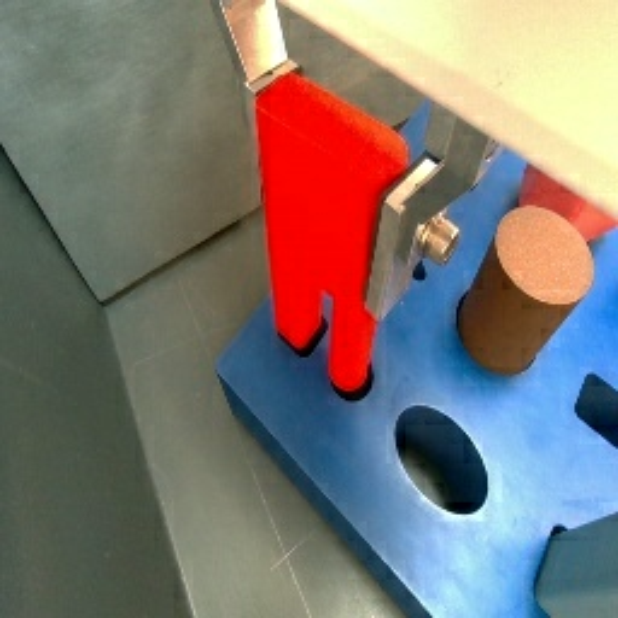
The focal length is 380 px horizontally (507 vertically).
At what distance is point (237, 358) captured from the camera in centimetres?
20.2

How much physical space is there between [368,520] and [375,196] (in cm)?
11.2

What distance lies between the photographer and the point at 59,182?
0.252 m

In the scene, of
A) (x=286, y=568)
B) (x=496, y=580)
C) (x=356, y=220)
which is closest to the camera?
(x=356, y=220)

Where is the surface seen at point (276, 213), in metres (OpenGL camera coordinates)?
(-0.009, 0.028, -0.142)

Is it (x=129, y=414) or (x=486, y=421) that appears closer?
(x=486, y=421)

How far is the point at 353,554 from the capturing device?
0.204 meters

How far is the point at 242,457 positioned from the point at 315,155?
15.8cm

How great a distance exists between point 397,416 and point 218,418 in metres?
0.114

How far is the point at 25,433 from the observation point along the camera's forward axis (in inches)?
6.25

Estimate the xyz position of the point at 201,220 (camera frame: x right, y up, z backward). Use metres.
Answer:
(-0.076, 0.052, -0.288)

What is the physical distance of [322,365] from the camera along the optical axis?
0.198 m

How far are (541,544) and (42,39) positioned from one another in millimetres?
347

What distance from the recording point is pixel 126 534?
18.5cm

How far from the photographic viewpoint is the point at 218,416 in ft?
0.787

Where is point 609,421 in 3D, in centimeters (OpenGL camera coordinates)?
(16.2, -4.3, -19.6)

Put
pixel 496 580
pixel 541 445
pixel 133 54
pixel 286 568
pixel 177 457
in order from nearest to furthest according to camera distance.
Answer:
1. pixel 496 580
2. pixel 541 445
3. pixel 286 568
4. pixel 177 457
5. pixel 133 54

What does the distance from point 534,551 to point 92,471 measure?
204 millimetres

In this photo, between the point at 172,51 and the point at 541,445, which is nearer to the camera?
the point at 541,445

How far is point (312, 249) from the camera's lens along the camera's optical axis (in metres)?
0.140

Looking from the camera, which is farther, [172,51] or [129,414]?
[172,51]

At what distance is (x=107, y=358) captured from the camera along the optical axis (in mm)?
247

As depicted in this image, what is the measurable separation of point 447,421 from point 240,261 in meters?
0.172
